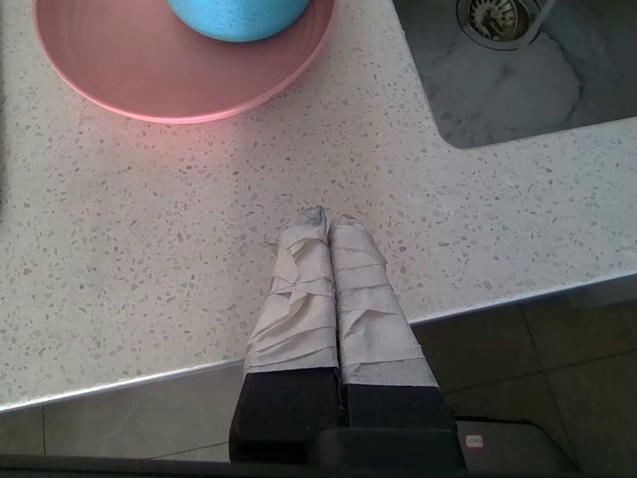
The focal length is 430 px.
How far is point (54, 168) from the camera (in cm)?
28.8
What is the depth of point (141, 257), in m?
0.27
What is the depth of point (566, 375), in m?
1.12
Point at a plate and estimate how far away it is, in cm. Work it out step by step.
Pixel: (154, 73)
Endpoints: (50, 62), (312, 62)
Size in the image = 312 - 50 = 262 px
Actual size ~ 16.6 cm
Distance from the camera = focal length * actual size / size in the image = 430 * 16.6 / 262 = 27.2 cm
